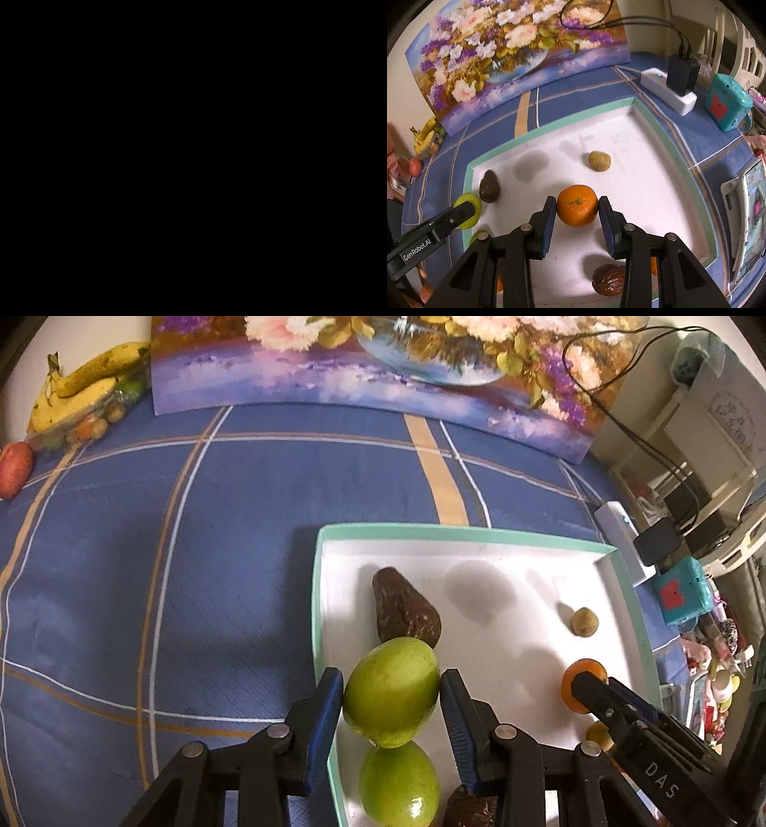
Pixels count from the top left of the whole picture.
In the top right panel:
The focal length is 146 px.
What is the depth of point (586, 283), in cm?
11.4
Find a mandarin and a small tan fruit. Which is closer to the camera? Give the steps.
Mandarin: pixel (578, 205), depth ≈ 11.0 cm
Small tan fruit: pixel (599, 161), depth ≈ 15.7 cm
Comparison: 11.0 < 15.7
Answer: mandarin
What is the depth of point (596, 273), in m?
0.10
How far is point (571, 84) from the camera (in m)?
0.29
